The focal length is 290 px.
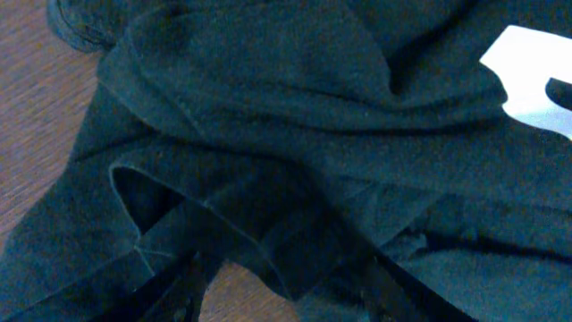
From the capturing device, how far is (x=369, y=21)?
0.093 m

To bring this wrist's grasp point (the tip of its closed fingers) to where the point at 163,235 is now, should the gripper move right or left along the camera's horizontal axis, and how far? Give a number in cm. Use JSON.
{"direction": "left", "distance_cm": 3.6}

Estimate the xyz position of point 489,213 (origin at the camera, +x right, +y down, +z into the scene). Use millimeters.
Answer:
(71, 18, 99)

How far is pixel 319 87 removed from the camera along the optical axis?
8.7 cm

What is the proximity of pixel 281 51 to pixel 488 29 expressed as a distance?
0.068 metres

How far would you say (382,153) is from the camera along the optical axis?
8.8cm

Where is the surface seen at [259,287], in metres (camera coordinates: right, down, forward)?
(-0.009, 0.047, 0.108)

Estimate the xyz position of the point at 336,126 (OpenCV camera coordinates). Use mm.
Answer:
(16, -10, 89)

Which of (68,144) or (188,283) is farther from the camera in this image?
(68,144)

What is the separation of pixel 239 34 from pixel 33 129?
0.085 metres

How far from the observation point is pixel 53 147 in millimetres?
104

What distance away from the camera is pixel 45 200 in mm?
96

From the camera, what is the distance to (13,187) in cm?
10.2

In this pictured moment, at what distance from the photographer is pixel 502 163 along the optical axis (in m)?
0.090

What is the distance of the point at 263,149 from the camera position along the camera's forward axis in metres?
0.088

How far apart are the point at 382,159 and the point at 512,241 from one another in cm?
5.9

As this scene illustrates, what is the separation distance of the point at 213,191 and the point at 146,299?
3.1 centimetres

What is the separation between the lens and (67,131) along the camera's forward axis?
10.5cm

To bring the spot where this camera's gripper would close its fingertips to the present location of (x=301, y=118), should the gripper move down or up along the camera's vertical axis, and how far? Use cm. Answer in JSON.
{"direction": "up", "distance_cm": 4.7}

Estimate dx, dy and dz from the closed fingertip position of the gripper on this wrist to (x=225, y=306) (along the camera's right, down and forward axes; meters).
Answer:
(-0.021, 0.019, 0.011)

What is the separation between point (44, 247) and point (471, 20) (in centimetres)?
15.7

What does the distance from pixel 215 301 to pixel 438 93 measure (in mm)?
104

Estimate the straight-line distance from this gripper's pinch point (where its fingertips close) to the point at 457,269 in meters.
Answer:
0.059
